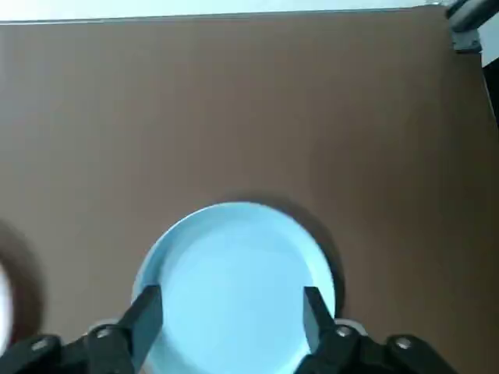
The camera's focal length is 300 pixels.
From fingertips to the light blue plate at column 242, row 280, what's the distance?
(A) 142 mm (B) 247 mm
A
